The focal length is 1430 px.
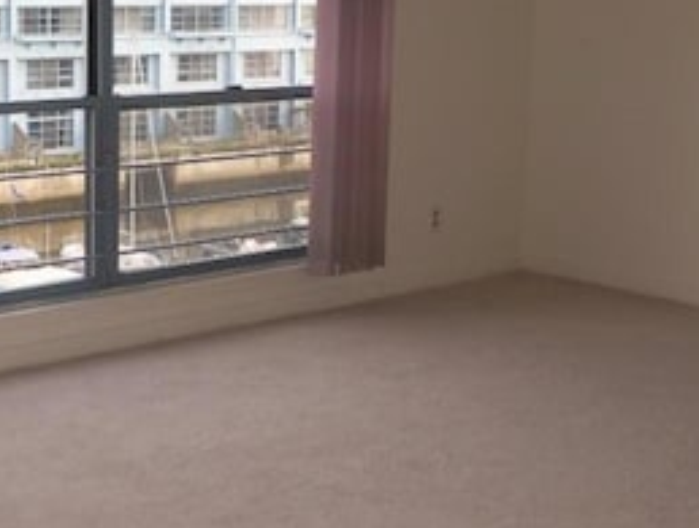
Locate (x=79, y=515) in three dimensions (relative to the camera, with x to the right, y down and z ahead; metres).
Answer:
(-0.70, 0.66, 3.71)

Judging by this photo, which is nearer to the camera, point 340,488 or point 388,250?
point 340,488

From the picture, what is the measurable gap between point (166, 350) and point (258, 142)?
1.12 metres

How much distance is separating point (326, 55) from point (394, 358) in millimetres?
1299

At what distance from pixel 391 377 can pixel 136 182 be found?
4.22 feet

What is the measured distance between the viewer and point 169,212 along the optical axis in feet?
18.7

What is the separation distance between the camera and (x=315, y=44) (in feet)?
19.2

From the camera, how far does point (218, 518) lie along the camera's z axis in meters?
3.74

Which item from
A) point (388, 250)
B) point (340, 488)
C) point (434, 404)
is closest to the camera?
point (340, 488)

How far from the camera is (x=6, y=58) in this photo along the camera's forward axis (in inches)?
199

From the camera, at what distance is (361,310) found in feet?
20.1

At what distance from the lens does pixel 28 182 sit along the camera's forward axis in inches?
205

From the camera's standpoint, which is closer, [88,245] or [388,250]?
[88,245]

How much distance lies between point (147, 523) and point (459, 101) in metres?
3.33

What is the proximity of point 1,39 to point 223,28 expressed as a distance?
1.07 m

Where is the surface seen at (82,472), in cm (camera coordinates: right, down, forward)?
(-76, 59, 403)

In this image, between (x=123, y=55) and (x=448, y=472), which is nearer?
(x=448, y=472)

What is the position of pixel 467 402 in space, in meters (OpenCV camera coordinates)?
(0.39, 0.46, 4.87)

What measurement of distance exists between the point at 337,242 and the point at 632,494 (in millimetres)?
2207

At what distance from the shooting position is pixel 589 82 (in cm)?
669

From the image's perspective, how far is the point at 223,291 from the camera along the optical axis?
226 inches

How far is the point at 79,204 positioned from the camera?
17.6ft

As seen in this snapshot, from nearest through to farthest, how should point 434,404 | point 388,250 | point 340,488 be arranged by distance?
point 340,488
point 434,404
point 388,250
